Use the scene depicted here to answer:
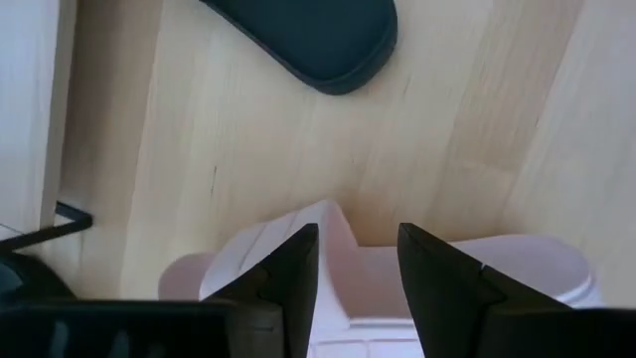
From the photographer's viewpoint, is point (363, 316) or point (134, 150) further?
point (134, 150)

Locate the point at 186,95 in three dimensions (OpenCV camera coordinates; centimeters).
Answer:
(-10.6, -6.8, 25.2)

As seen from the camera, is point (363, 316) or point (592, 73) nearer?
point (363, 316)

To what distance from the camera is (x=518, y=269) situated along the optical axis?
0.159 m

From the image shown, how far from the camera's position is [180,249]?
0.888 ft

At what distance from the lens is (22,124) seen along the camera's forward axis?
23.8 centimetres

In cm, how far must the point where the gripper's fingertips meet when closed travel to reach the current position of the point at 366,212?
12.3

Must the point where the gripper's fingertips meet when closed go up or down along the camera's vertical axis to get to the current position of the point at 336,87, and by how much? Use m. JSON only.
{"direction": "up", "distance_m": 0.079}

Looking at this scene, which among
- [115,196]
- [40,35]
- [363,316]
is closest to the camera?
[363,316]

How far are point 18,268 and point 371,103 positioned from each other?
1.136 ft

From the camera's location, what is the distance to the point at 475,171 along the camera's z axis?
0.210 m

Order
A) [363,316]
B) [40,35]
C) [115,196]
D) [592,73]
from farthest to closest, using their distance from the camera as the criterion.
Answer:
1. [115,196]
2. [40,35]
3. [592,73]
4. [363,316]

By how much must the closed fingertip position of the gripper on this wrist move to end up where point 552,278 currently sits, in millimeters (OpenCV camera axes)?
(98, 26, 39)

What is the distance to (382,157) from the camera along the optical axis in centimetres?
22.3

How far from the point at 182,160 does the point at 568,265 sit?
0.261 meters

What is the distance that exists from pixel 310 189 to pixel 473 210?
11.3 cm

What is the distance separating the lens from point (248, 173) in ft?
0.814

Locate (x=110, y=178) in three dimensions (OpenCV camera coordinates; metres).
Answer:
(-0.184, -0.004, 0.279)

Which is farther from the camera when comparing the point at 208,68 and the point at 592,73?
the point at 208,68

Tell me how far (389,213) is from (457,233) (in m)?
0.047

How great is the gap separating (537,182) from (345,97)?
5.34 inches

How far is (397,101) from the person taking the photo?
0.216 metres

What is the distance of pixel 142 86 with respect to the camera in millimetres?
260

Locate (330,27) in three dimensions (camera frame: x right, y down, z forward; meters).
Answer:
(0.006, -0.093, 0.193)

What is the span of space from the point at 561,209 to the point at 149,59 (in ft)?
1.038

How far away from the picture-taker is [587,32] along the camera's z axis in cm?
18.7

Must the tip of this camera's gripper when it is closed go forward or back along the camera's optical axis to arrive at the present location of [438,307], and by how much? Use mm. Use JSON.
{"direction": "back", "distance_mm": 38}
